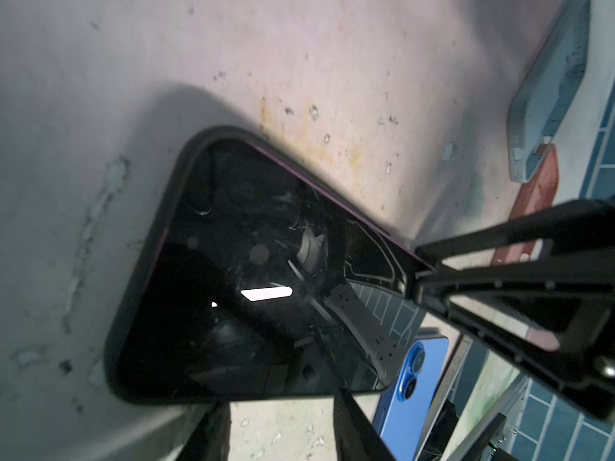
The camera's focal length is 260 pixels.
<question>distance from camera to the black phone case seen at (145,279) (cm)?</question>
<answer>Close to 6.5 cm.</answer>
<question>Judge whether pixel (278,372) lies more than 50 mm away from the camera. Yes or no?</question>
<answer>yes</answer>
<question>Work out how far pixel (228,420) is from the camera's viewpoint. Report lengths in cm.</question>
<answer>Pixel (228,420) sits about 8.1 cm away.</answer>
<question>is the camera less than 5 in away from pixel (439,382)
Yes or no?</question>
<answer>no</answer>
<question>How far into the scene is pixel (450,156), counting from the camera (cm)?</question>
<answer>17.1 cm from the camera.</answer>
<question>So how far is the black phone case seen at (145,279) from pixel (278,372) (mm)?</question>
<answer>The distance is about 63 mm.</answer>
